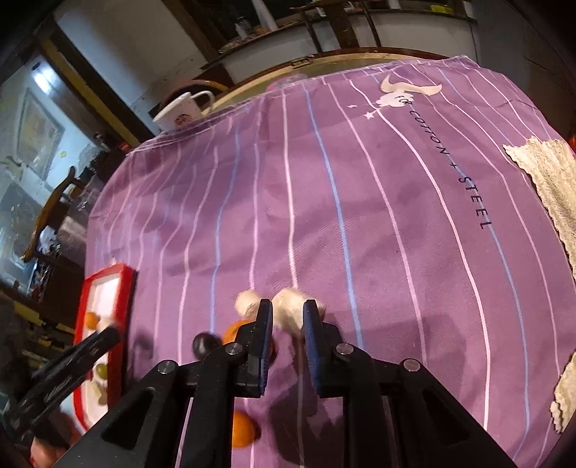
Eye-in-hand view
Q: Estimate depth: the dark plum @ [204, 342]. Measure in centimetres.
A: 15.8 centimetres
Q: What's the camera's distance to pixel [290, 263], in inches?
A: 7.2 inches
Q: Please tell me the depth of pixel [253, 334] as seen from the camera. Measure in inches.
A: 3.6 inches
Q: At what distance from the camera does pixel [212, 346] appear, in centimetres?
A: 15.8 centimetres
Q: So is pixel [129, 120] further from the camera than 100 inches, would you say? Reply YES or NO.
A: NO
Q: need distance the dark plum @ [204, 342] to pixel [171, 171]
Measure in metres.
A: 0.364 metres
